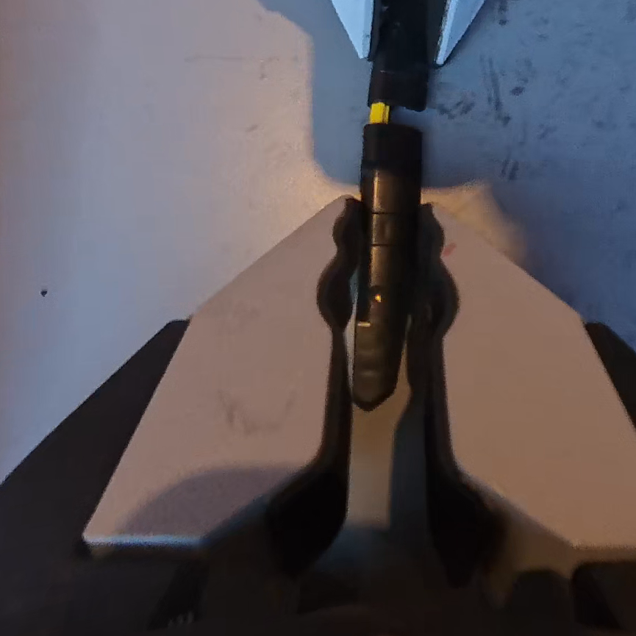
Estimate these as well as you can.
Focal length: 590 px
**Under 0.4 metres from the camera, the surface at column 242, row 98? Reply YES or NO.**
YES

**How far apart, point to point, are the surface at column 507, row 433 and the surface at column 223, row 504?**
0.036 metres

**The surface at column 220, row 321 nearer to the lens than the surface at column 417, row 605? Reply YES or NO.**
YES

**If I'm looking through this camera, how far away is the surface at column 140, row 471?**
0.077 metres

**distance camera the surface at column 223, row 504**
0.072 metres

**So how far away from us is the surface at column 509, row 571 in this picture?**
0.071 metres

